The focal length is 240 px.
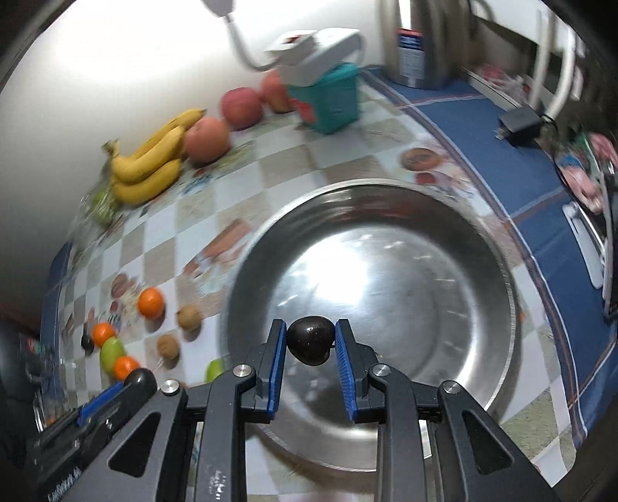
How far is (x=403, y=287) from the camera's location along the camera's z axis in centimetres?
18.5

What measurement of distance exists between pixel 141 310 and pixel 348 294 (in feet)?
0.713

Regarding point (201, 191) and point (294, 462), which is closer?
point (294, 462)

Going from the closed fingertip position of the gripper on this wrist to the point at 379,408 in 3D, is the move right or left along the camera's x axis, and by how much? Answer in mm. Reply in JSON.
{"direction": "right", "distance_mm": 22}

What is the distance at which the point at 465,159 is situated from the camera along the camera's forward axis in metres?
0.216

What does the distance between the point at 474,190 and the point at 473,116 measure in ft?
0.568

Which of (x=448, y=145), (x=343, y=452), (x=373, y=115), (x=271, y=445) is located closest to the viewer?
(x=343, y=452)

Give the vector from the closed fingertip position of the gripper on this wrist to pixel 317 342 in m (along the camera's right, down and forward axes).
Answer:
(0.004, 0.002, -0.015)

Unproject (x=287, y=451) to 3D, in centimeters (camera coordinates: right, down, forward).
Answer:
(-1.4, 12.7, 12.5)

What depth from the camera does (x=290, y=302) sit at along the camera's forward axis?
20.3 centimetres

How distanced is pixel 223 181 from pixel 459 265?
28.9cm

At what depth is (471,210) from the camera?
0.193m

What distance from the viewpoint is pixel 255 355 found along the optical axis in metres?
0.091

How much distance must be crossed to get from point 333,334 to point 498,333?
133mm

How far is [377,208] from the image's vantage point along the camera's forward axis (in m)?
0.203

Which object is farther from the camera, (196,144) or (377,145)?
(196,144)

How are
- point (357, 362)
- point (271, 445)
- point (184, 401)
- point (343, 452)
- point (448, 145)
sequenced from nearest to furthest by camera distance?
point (184, 401) → point (357, 362) → point (343, 452) → point (271, 445) → point (448, 145)

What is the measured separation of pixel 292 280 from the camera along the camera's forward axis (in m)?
0.210

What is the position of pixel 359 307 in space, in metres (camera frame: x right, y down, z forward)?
(0.042, 0.034, 0.188)

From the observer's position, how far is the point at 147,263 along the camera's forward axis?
0.889 feet

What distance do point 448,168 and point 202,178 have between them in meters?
0.323

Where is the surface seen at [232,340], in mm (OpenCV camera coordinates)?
(-59, 59, 173)

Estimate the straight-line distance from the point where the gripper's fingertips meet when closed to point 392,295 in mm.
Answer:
89

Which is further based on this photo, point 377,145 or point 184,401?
point 377,145

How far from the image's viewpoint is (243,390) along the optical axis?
71 mm

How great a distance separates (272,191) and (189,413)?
23.6 centimetres

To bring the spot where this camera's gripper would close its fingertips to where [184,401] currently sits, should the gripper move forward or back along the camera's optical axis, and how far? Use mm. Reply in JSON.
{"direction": "back", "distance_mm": 67}
